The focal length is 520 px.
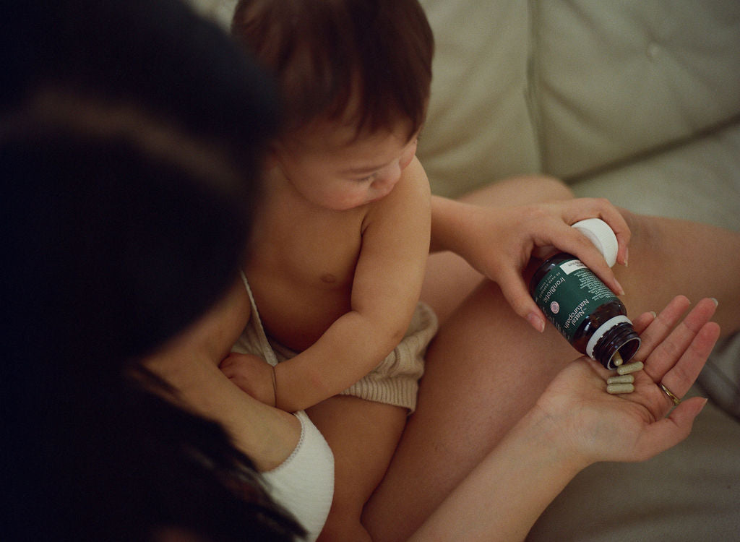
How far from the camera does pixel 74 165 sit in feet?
0.83

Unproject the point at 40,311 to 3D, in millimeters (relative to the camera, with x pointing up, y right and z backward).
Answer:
(-22, -177, -279)

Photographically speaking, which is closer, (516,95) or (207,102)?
(207,102)

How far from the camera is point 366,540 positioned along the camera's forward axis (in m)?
0.60

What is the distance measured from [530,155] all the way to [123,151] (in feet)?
3.00

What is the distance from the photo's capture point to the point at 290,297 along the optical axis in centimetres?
65

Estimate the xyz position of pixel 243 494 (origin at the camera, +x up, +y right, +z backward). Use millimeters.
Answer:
(-170, -97, -394)

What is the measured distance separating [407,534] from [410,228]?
0.36 meters

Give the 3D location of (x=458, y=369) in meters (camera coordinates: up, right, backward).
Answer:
(-0.13, 0.12, -0.69)

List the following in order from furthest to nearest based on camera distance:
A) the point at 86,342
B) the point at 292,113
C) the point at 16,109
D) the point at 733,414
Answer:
the point at 733,414
the point at 292,113
the point at 86,342
the point at 16,109

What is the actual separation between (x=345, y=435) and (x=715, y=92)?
3.15 ft

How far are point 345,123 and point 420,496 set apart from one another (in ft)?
1.47

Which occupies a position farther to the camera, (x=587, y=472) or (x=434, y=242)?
(x=434, y=242)

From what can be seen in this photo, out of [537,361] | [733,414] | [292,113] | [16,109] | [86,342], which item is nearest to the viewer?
[16,109]

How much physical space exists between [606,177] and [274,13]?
0.87 m

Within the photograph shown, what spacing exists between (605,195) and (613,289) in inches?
21.6

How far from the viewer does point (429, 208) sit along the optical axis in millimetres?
626

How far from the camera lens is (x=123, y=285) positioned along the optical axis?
0.28 meters

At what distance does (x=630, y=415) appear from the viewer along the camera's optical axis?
0.54 m

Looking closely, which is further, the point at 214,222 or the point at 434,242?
the point at 434,242

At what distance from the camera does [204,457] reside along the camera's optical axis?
1.21ft

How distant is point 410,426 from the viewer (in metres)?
0.70

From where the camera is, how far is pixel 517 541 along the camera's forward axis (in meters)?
0.54
